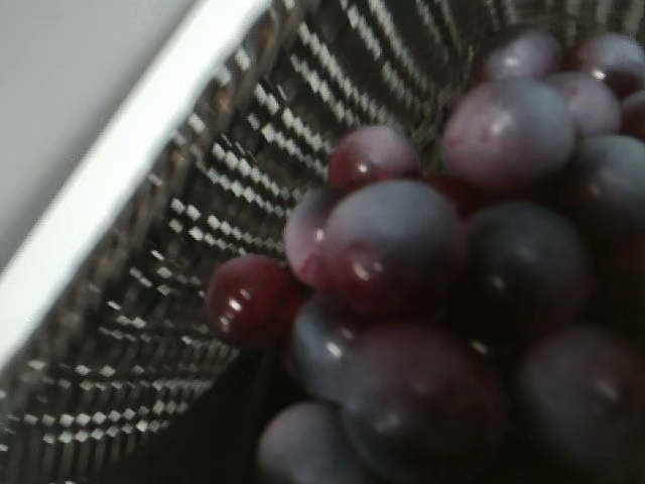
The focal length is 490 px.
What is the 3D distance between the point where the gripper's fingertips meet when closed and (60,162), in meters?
0.250

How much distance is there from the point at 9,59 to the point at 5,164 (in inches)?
2.61

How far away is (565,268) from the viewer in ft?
0.241

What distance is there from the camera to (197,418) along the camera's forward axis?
0.254 feet

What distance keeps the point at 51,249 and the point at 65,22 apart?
13.7 cm

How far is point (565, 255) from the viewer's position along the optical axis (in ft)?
0.243

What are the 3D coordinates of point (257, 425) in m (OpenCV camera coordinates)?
(-0.011, 0.030, 0.077)

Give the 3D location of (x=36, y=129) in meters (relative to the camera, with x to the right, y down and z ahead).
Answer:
(-0.174, -0.059, 0.301)

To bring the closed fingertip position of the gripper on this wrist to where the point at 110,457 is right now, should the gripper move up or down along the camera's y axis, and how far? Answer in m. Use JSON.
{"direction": "down", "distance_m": 0.072}

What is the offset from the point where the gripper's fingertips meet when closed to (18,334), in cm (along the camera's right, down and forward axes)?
(-17.2, 2.6, 15.6)

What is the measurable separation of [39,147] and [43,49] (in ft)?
0.196

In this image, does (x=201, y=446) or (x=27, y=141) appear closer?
(x=201, y=446)

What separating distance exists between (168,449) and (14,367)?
5.91 inches

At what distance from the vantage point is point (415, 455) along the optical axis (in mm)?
64

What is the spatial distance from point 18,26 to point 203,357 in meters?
0.241

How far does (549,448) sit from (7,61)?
357 millimetres

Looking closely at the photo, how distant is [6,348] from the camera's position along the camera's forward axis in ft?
0.909

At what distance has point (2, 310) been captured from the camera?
28.3cm

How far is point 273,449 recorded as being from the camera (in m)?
0.074

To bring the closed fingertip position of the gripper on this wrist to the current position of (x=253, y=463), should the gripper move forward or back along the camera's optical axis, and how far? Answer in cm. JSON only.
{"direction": "back", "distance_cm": 4.9}

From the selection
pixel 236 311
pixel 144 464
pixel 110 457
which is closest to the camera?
pixel 144 464

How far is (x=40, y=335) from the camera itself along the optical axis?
18.7 cm

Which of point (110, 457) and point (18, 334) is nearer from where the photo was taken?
point (110, 457)

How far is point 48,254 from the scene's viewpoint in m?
0.280

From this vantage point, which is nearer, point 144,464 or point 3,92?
point 144,464

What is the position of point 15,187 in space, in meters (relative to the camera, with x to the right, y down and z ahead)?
(-0.185, -0.025, 0.298)

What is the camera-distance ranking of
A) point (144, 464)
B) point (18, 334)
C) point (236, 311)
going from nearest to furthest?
point (144, 464) < point (236, 311) < point (18, 334)
